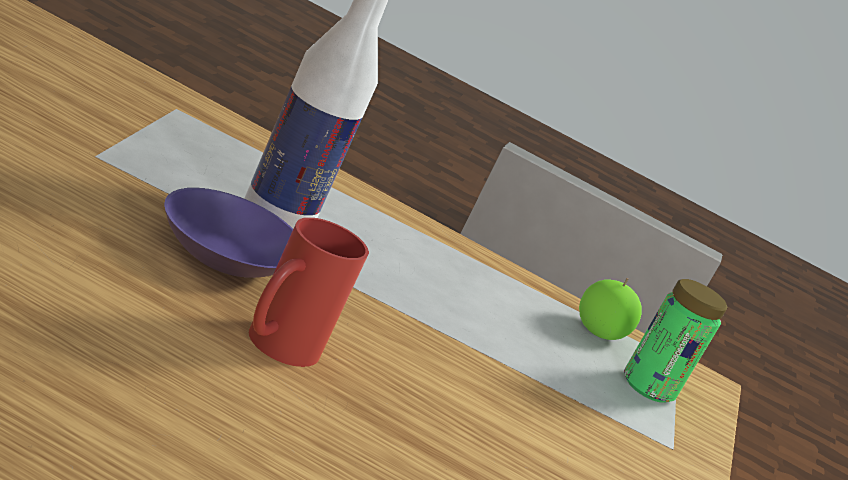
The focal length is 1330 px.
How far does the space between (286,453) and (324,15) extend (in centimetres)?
507.7

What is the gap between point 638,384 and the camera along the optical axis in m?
1.382

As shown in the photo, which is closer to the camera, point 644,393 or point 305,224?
point 305,224

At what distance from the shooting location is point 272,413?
3.463ft

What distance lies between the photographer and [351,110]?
4.192 feet

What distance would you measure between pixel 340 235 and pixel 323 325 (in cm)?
8.2

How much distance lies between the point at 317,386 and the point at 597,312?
0.428 metres

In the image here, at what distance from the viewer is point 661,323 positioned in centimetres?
136.5

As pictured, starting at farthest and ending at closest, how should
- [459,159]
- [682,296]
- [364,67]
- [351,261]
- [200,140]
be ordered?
1. [459,159]
2. [200,140]
3. [682,296]
4. [364,67]
5. [351,261]

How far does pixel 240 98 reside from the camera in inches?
178.54

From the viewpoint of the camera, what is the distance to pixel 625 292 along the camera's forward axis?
4.760 feet

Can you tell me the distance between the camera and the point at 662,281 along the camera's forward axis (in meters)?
4.014

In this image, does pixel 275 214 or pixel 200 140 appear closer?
pixel 275 214

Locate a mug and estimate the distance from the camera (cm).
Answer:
(307,292), 110.6 cm

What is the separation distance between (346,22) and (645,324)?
9.643ft

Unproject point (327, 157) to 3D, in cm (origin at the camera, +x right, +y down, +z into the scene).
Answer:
(-9.4, -8.0, 129.4)

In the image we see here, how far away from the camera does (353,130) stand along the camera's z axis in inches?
51.14

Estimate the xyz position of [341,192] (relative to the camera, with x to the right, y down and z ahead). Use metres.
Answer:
(-0.095, -0.055, 1.527)
